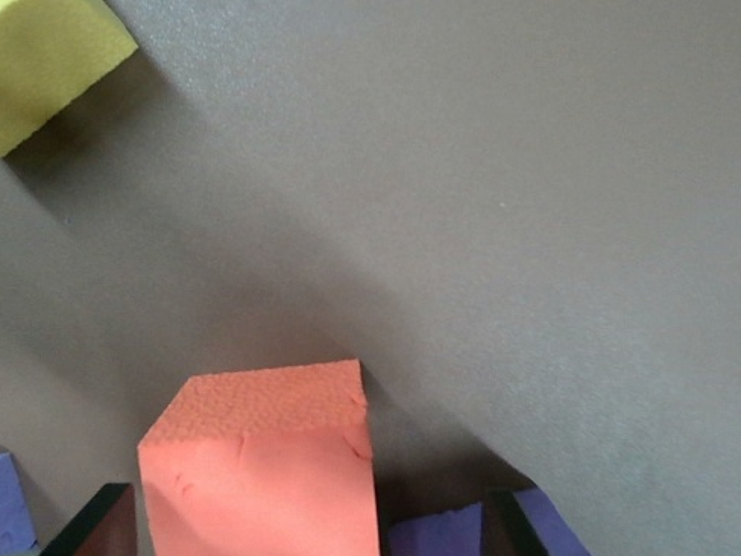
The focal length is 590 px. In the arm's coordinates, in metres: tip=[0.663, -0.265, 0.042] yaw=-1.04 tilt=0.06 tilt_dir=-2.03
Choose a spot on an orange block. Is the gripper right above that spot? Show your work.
Orange block: pixel (261, 511)
Going straight down, the gripper lands at: (309, 519)
Offset right in the image ≈ -0.011 m
Offset up in the image ≈ 0.010 m
Image right, in the arm's axes = (cos(yaw), sin(yaw)) = (cos(-1.04), sin(-1.04)) = (0.506, -0.862)
Image up, in the arm's axes = (-sin(yaw), cos(yaw)) = (0.862, 0.506)
Move = offset right · image right + offset up · image up = -0.011 · (0.506, -0.862) + 0.010 · (0.862, 0.506) = (0.003, 0.015) m
Goal = tip + move = (0.663, -0.265) + (0.003, 0.015) = (0.666, -0.250) m
Length of the move = √(0.003² + 0.015²) = 0.015 m
Lined up (within 0.02 m)? 0.015 < 0.02, so yes
